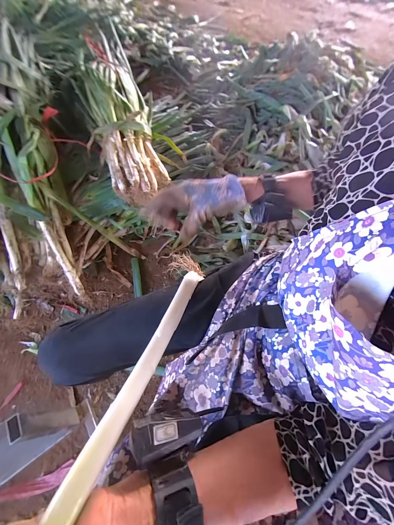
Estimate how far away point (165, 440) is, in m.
0.204
